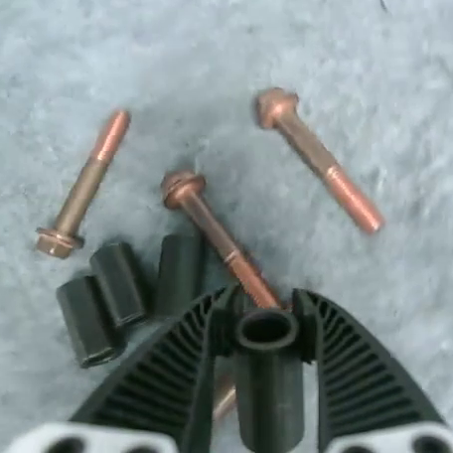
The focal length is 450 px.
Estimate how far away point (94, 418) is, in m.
0.077
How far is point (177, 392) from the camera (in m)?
0.087
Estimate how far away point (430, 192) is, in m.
0.177
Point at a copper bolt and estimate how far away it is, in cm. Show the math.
Position in the image: (275, 104)
Edges: (261, 92), (382, 215)
Size in pixels = √((382 − 261)² + (215 − 92)²) = 173 px
True size ≈ 7.3 cm
Depth = focal length × true size / size in pixels = 450 × 7.3 / 173 = 19.0 cm
